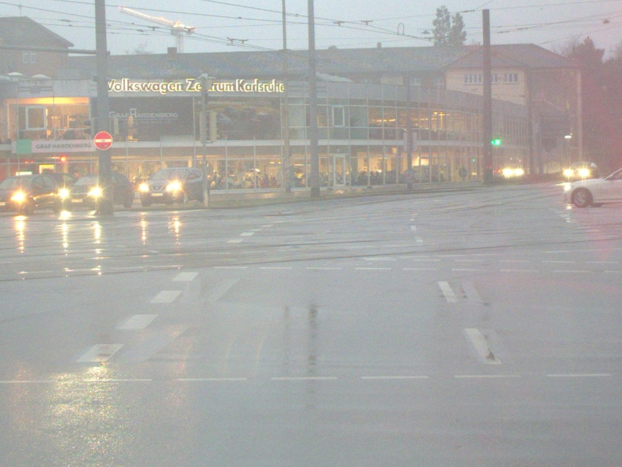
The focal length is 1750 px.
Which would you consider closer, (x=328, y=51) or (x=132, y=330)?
(x=132, y=330)

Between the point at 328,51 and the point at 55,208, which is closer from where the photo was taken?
the point at 55,208

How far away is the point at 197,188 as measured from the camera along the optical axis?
57211mm

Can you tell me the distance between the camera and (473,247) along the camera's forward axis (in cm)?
2990

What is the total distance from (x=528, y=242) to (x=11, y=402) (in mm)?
20165

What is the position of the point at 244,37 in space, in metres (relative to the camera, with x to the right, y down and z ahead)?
(-2.19, -6.38, 57.25)

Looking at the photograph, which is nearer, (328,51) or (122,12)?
(122,12)

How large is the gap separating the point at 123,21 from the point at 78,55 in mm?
1858

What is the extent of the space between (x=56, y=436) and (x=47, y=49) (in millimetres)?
47373

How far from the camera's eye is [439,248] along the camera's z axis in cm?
3004

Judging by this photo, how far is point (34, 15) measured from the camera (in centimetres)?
5625

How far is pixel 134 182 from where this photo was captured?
187 ft

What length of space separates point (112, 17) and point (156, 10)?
145 centimetres

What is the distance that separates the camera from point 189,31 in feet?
187

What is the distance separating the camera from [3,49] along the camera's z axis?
5818cm

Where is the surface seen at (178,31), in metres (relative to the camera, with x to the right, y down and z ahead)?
(-4.34, -6.55, 56.93)

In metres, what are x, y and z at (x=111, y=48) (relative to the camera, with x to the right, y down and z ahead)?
(-6.50, -5.99, 56.76)

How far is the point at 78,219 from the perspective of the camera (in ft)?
186

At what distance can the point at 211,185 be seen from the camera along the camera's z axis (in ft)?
188

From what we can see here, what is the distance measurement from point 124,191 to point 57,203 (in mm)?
2200

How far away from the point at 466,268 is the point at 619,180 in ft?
110
